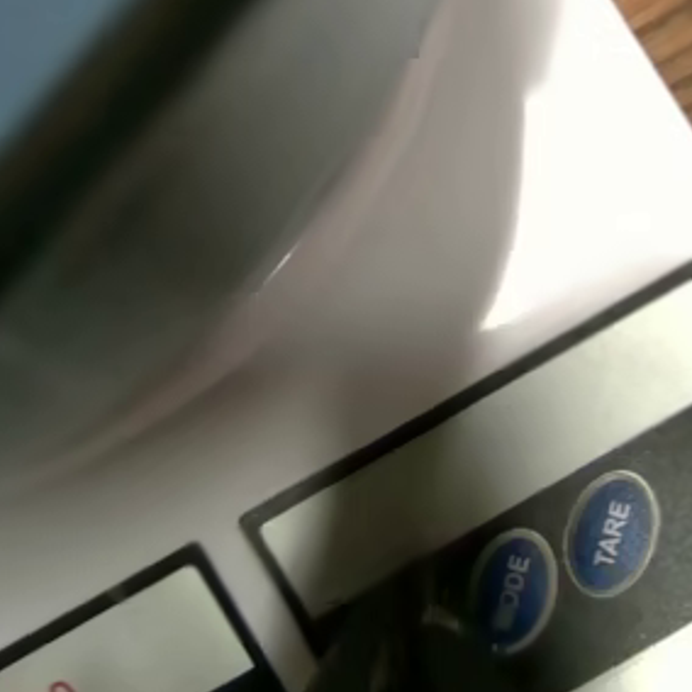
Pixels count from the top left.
Could you tell me how long the TARE button at (610, 532) is in the real world?
-> 0.016 m
At what distance from the camera does the white scale appear?
(a) 0.191 m
(b) 0.098 m
-> (b) 0.098 m
I want to know how far the TARE button at (610, 532) is from the camera.
(a) 0.146 m
(b) 0.098 m
-> (b) 0.098 m
Any idea how wide the TARE button at (610, 532) is?
-> 0.011 m
